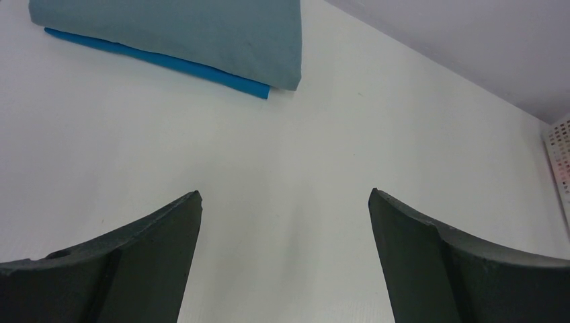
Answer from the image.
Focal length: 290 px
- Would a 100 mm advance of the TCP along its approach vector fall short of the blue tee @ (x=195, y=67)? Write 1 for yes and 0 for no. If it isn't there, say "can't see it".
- 1
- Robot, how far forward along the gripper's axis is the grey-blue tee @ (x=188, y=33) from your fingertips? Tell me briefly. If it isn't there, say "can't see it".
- Looks like 237 mm.
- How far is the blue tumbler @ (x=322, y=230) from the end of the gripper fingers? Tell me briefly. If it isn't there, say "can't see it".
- can't see it
